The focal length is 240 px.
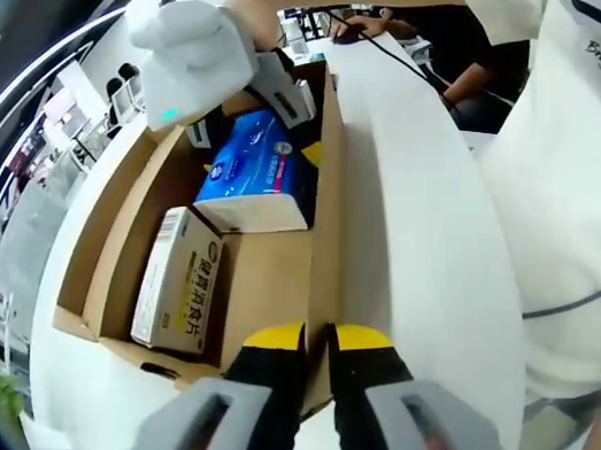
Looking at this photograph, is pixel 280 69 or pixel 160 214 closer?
pixel 280 69

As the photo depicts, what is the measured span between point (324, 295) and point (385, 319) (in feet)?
0.23

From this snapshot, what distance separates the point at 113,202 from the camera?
264mm

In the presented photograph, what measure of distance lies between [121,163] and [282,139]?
0.27 m

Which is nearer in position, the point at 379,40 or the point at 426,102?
the point at 426,102

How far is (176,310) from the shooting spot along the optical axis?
16.7 cm

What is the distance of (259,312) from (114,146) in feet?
3.19

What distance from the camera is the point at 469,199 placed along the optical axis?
0.597ft

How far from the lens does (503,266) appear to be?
0.14m

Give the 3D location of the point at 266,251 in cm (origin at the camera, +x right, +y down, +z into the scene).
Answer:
(-3.2, 2.5, 21.9)

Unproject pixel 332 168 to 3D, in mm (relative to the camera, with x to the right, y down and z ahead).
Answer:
(24, -42, 175)

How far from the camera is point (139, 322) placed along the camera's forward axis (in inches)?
5.56

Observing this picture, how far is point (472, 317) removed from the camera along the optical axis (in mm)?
134

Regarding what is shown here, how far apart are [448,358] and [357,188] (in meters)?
0.17

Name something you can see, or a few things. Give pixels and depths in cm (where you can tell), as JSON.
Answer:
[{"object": "beige printed carton", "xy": [176, 278], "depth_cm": 17.3}, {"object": "white shirt", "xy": [583, 169]}, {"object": "open cardboard shoe box", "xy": [112, 249]}, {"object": "blue soft tissue pack", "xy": [255, 175], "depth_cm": 18.6}]

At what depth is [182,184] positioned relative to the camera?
0.22 meters

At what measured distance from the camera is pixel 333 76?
1.247 ft

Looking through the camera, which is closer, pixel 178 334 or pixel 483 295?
pixel 483 295
